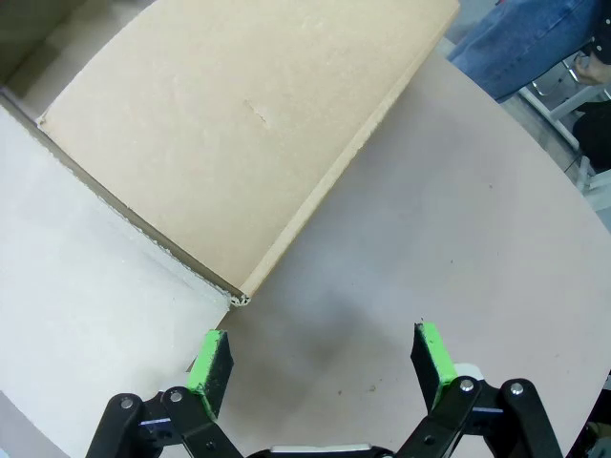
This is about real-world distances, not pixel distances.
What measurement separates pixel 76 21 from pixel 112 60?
262 mm

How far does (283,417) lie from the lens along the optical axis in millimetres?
238

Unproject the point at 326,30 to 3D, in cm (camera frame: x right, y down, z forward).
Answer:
(1.0, -10.4, 15.3)

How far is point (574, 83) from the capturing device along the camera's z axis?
1462mm

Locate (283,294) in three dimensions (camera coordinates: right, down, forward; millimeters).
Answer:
(-17, 43, 252)

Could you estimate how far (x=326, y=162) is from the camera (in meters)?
0.15

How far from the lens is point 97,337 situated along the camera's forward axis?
0.459 ft

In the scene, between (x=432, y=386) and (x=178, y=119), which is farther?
(x=178, y=119)

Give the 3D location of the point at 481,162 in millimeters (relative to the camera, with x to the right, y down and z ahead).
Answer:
(165, -69, 292)

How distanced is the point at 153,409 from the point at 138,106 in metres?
0.12

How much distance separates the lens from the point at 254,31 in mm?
141

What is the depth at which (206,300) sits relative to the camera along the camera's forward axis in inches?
5.84

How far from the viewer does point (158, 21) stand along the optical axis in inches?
4.94

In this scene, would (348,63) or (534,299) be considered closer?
(348,63)

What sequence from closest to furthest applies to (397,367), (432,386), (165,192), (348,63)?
1. (432,386)
2. (165,192)
3. (348,63)
4. (397,367)

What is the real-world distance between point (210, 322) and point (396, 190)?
189 millimetres

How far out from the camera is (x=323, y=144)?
0.505 ft

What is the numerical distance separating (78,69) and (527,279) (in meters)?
0.47

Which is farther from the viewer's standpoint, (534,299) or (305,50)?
(534,299)

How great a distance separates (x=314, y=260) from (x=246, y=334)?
0.246 feet

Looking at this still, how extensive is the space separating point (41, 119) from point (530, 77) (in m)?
0.92

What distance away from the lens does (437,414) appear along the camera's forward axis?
0.261ft

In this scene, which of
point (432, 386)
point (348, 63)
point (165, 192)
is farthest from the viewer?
point (348, 63)
